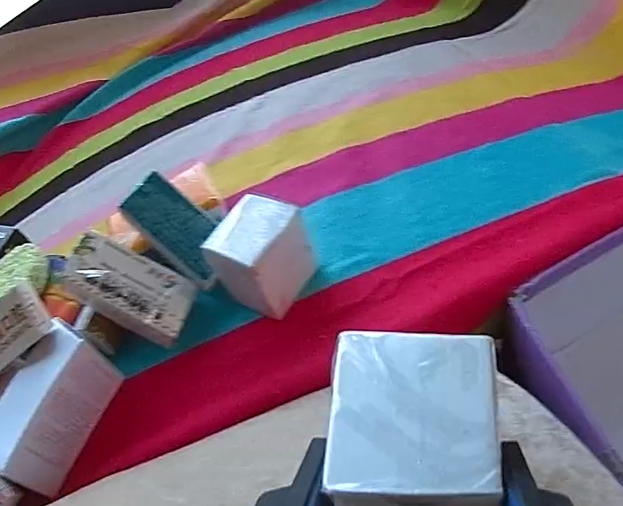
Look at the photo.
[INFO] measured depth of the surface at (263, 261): 8.3in
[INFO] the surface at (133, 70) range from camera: 20.2in
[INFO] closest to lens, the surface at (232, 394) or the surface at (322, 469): The surface at (322, 469)
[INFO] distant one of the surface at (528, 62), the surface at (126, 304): The surface at (528, 62)
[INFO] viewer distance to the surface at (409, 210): 10.5in
